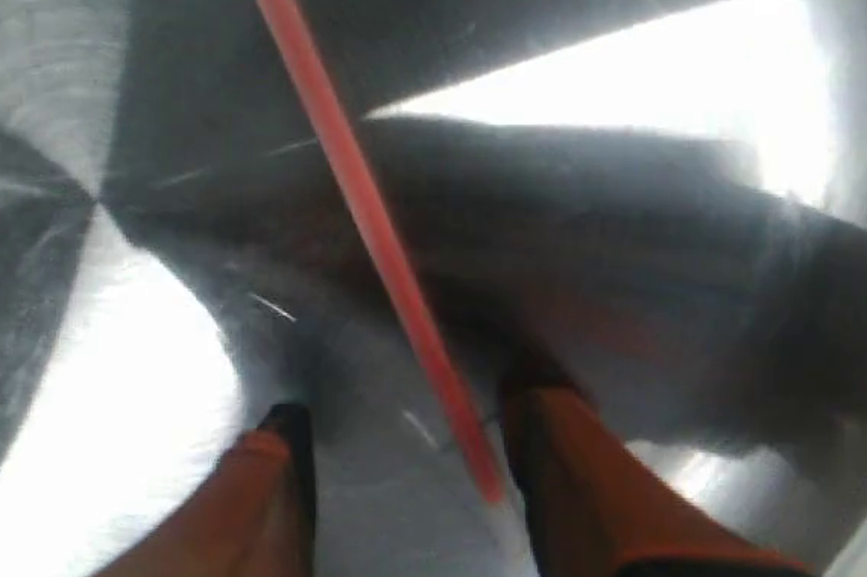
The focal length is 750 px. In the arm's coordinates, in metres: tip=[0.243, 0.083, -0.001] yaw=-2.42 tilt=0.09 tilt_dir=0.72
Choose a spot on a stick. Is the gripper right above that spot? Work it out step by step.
Stick: at (363, 214)
Spot straight below the gripper: (423, 459)
Gap right in the picture ~ -0.011 m
Gap up in the picture ~ 0.040 m
Picture right, in the arm's axes = (cos(yaw), sin(yaw)) = (cos(-2.42), sin(-2.42)) = (-0.751, -0.661)
Picture up, in the arm's axes = (-sin(yaw), cos(yaw)) = (0.661, -0.751)
Move = gap right * picture right + gap up * picture up = -0.011 * (-0.751, -0.661) + 0.040 * (0.661, -0.751) = (0.035, -0.023) m
New position = tip + move = (0.243, 0.083) + (0.035, -0.023) = (0.278, 0.060) m
Distance to move = sqrt(0.035**2 + (-0.023)**2) = 0.042 m
Lined up (within 0.02 m)? 0.042 >= 0.02, so no
